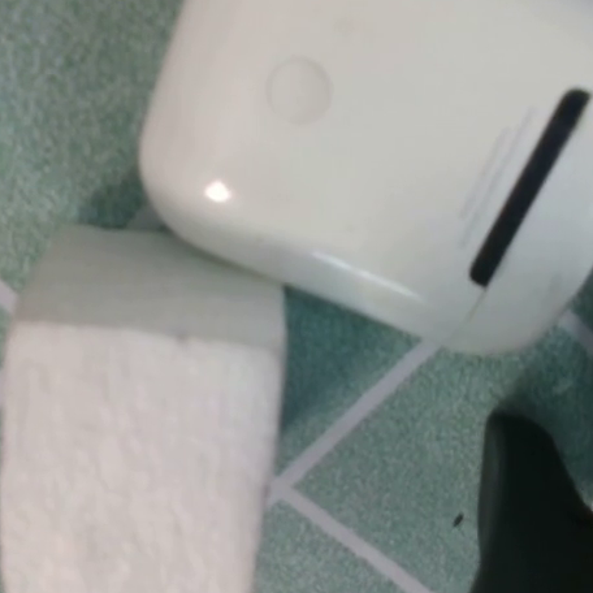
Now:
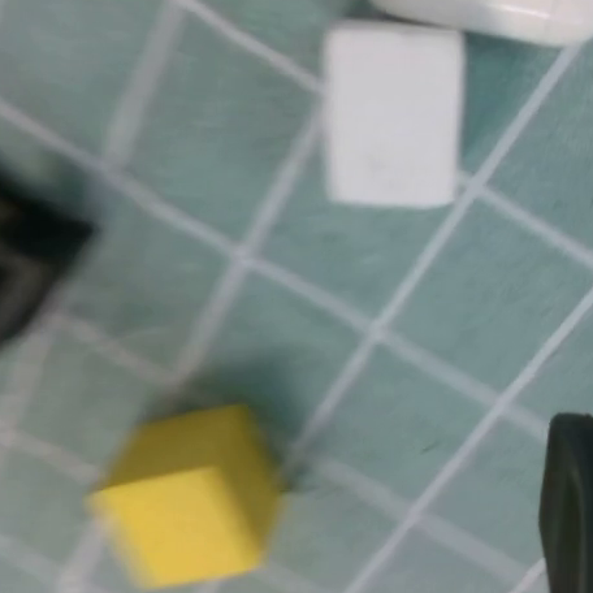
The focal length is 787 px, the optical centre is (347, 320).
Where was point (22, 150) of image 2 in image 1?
out of view
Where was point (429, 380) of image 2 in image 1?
out of view
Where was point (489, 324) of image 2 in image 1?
out of view
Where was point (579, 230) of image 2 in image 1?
[423, 562]
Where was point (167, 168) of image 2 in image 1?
out of view
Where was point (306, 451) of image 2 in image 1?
out of view
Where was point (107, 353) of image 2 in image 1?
out of view
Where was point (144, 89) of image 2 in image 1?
out of view
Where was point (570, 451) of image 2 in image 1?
on the gripper
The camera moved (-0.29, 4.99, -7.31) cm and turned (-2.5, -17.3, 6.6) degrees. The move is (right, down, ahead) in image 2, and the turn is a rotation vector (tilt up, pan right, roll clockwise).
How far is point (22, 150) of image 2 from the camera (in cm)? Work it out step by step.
Match in image 1: out of view, so can't triangulate
Depth by eye ~ 19.8 cm
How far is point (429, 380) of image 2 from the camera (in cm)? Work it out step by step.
Match in image 1: out of view, so can't triangulate
Depth by eye ~ 21.3 cm
